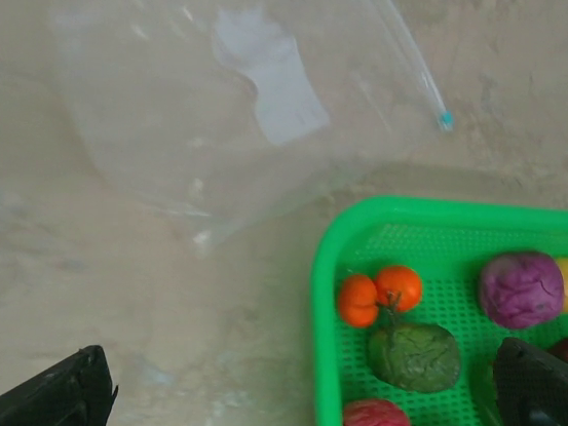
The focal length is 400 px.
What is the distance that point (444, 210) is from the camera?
299mm

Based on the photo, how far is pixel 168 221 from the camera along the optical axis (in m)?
0.328

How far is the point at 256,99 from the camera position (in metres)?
0.385

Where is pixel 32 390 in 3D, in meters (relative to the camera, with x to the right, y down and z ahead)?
(-0.046, 0.032, 0.073)

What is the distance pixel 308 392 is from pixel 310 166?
20.1cm

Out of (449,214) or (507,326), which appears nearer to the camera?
(449,214)

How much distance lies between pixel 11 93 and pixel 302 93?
0.248 metres

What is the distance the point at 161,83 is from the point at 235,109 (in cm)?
6.8

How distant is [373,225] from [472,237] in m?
0.111

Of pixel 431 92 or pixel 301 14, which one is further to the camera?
pixel 431 92

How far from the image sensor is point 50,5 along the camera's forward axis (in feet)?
1.141

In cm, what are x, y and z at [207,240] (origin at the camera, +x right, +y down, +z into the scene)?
(-6.3, 2.3, 33.4)

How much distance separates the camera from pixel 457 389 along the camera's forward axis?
0.362 m

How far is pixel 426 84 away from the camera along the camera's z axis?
0.461 metres

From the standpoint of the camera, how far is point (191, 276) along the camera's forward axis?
12.66 inches

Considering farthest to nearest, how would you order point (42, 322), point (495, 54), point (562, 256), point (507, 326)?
point (495, 54), point (562, 256), point (507, 326), point (42, 322)

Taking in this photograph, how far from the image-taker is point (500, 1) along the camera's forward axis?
550mm

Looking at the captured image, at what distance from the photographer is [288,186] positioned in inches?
14.57

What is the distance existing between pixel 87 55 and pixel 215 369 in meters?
0.281

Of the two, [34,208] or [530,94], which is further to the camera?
[530,94]

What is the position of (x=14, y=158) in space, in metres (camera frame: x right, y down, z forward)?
(-0.203, -0.041, 0.306)

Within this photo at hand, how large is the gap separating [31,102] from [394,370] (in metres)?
0.354

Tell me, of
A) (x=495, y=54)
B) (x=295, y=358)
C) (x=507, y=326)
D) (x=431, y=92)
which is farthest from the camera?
(x=495, y=54)
